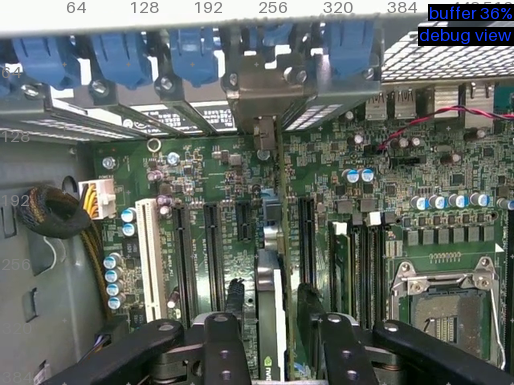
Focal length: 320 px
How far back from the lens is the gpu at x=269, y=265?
about 14.6 centimetres
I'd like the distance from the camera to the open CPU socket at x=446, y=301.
about 21.7 centimetres
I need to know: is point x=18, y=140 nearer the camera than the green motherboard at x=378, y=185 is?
yes
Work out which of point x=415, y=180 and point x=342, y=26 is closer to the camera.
point x=342, y=26
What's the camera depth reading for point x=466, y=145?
about 20.9 centimetres
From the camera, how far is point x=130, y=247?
about 20.7 centimetres
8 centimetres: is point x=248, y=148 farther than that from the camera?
yes
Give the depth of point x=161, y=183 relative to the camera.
about 20.6 centimetres
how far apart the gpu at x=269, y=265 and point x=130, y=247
about 10.8 centimetres
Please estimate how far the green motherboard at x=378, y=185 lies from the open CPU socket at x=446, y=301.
about 9.5 centimetres
